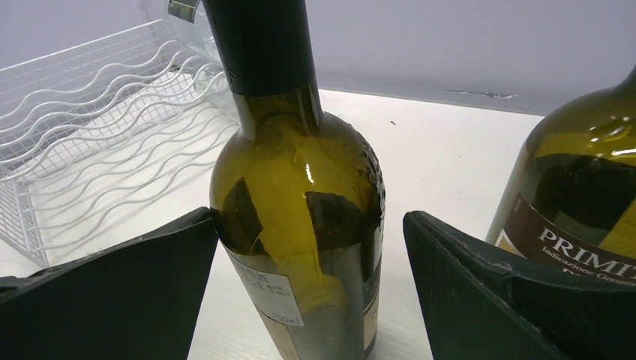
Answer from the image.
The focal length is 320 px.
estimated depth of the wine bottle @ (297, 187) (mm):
109
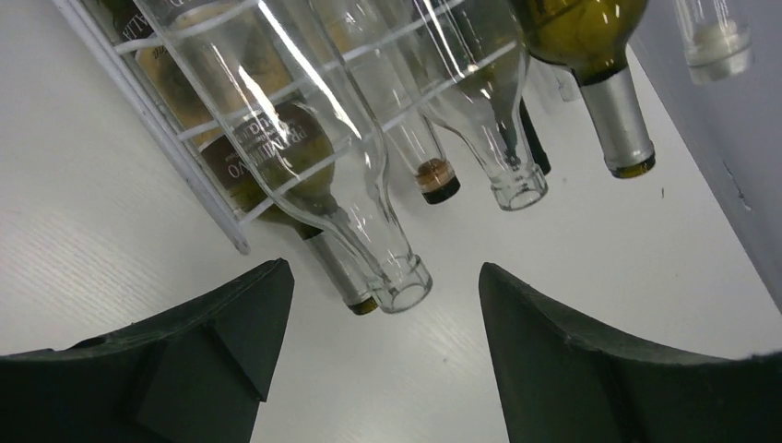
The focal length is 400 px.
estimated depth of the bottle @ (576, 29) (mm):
219
